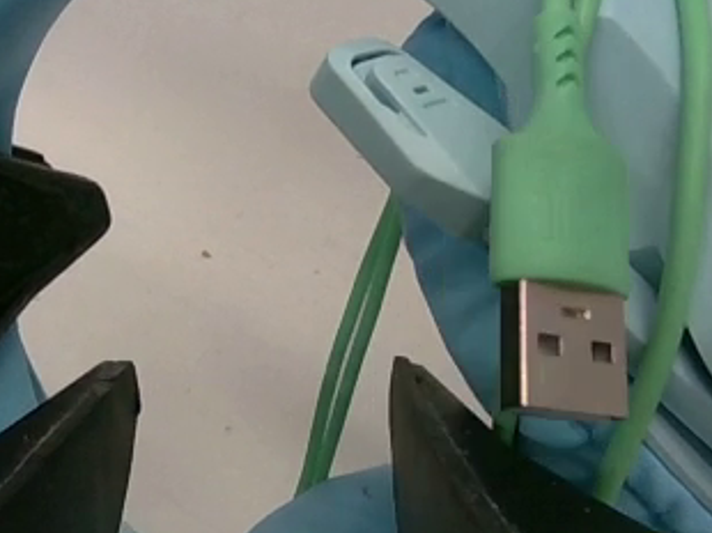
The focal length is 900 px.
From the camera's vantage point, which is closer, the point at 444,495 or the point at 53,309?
the point at 444,495

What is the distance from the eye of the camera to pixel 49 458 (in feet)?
0.33

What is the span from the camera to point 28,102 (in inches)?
24.30

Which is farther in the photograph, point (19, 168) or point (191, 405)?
point (191, 405)

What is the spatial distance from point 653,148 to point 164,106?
1.604ft

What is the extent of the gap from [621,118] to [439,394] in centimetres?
4.5

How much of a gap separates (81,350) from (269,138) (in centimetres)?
16.4

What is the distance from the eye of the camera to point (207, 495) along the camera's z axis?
443 mm

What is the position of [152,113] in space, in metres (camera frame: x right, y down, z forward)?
(-0.130, -0.097, 0.569)

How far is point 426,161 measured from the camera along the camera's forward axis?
0.12 metres

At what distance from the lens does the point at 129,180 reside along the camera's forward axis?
21.71 inches

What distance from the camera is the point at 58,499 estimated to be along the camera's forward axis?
0.10 metres

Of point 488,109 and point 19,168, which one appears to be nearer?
point 488,109

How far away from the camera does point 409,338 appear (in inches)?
17.32

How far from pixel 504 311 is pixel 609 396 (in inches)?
0.62

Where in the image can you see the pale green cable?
[694, 67]

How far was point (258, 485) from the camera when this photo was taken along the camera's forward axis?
43.6cm

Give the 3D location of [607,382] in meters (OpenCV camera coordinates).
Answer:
(0.030, 0.014, 0.108)
